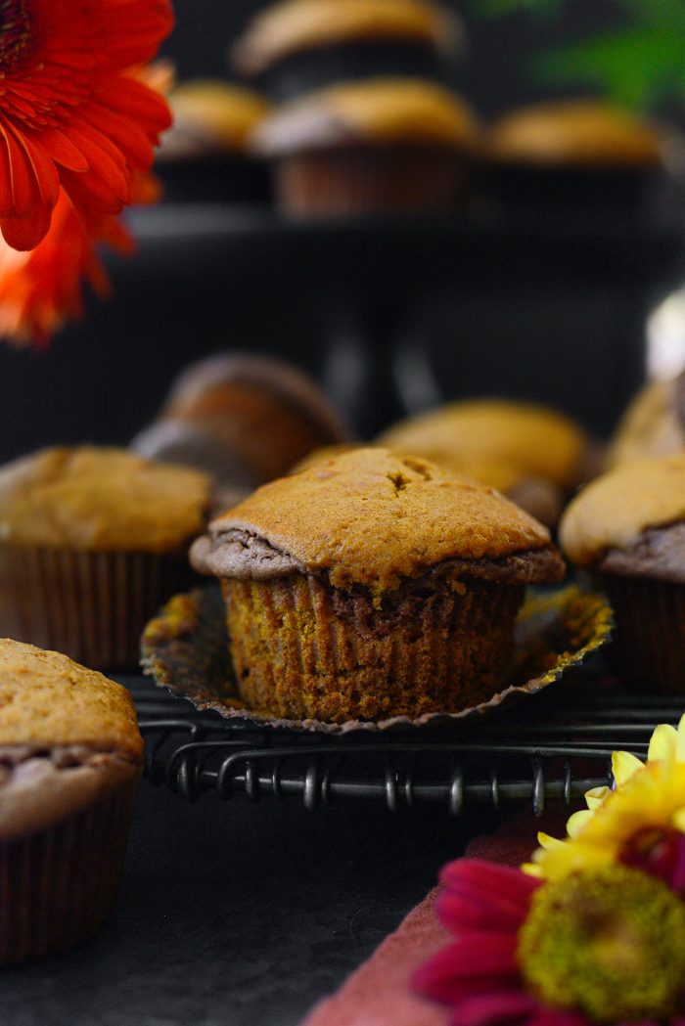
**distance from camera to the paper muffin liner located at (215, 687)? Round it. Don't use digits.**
thirty-four centimetres

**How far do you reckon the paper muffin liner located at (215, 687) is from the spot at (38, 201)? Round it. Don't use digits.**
eleven centimetres

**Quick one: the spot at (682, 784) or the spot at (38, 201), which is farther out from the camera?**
the spot at (38, 201)

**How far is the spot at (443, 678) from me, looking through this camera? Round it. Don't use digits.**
thirty-two centimetres

